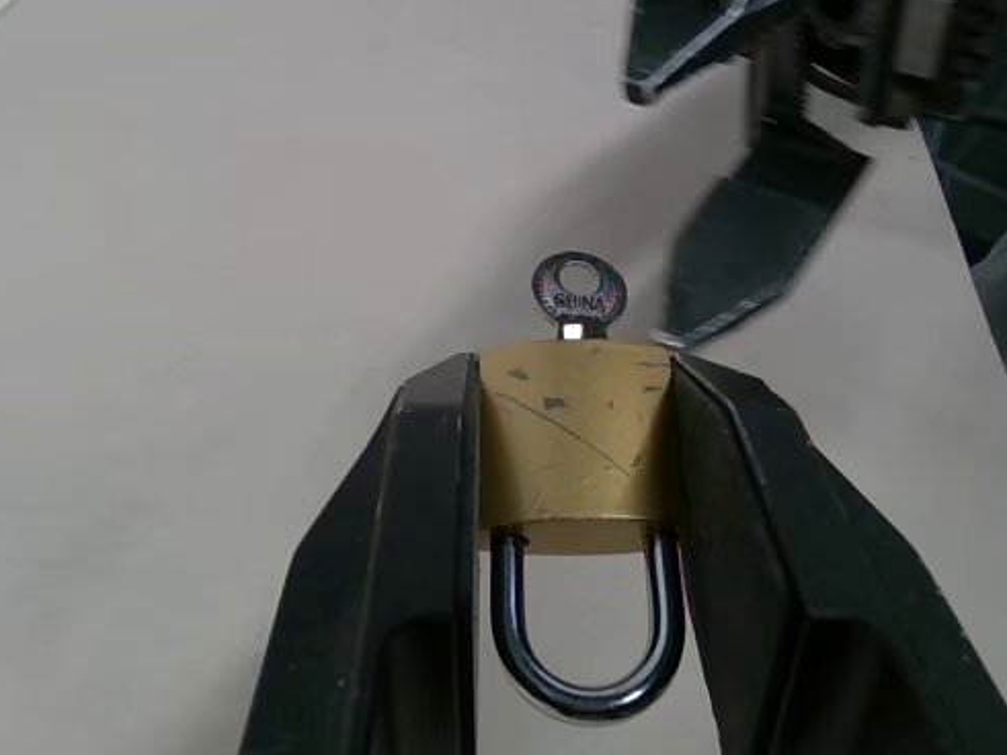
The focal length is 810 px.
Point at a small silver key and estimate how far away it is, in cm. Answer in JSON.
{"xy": [579, 296], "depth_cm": 11.3}
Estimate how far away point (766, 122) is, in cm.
16.3
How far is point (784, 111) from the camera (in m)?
0.16
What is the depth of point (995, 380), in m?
0.26
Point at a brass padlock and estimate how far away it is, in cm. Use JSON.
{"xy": [575, 454], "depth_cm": 8.8}
